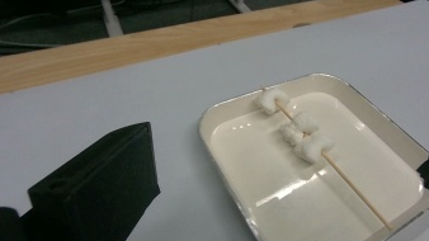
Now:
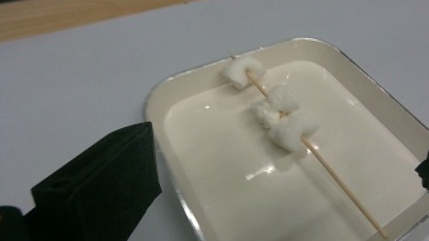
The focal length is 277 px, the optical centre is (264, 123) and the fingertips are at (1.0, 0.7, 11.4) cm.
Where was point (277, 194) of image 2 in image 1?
[304, 196]
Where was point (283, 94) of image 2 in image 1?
[306, 118]
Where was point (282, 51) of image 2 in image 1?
[302, 84]
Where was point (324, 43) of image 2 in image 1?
[336, 78]
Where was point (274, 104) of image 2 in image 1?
[299, 126]
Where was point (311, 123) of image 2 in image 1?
[329, 141]
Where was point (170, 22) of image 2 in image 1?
[208, 60]
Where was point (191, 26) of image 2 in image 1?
[225, 63]
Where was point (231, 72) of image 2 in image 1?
[264, 101]
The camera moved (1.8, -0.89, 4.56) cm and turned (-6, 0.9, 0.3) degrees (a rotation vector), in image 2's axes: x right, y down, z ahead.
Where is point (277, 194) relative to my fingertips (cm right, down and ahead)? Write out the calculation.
Match in image 1: (304, 196)
Lens distortion: small
With the camera's turn undone = (304, 196) rotated by (6, -0.9, -0.3) degrees = (299, 165)
Parallax in y = 165 − 194 = -29 px
Pixels from centre = 165 − 123 = 42 px
Depth = (focal length × move down − pixels from centre × move ahead) / parallax = (277 × (-0.89) − 42 × 4.56) / (-29) = (-246.53 − 191.52) / (-29) = -438.05 / (-29) = 15.1 cm
Right of the camera = (x − centre x) × depth / focal length = (277 − 264) × 15.1 / 277 = 0.7 cm
Down from the camera = (y − centre y) × depth / focal length = (194 − 123) × 15.1 / 277 = 3.9 cm
From the fingertips = (right, down, depth) − fingertips = (0.7, 3.9, 15.1) − (1.0, 0.7, 11.4) = (-0.3, 3.2, 3.7) cm
Between the fingers? no
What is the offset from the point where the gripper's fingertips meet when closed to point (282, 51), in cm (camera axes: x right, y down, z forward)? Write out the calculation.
Match in image 1: (302, 84)
Lens distortion: small
With the camera's turn undone = (302, 84) rotated by (6, -0.9, -0.3) degrees = (298, 54)
Parallax in x = 298 − 282 = 16 px
Pixels from centre = 298 − 264 = 34 px
Depth = (focal length × move right − pixels from centre × move ahead) / parallax = (277 × 1.8 − 34 × 4.56) / 16 = (498.6 − 155.04) / 16 = 343.56 / 16 = 21.5 cm
Right of the camera = (x − centre x) × depth / focal length = (282 − 264) × 21.5 / 277 = 1.4 cm
Down from the camera = (y − centre y) × depth / focal length = (51 − 123) × 21.5 / 277 = -5.6 cm
From the fingertips = (right, down, depth) − fingertips = (1.4, -5.6, 21.5) − (1.0, 0.7, 11.4) = (0.4, -6.3, 10.1) cm
Between the fingers? no
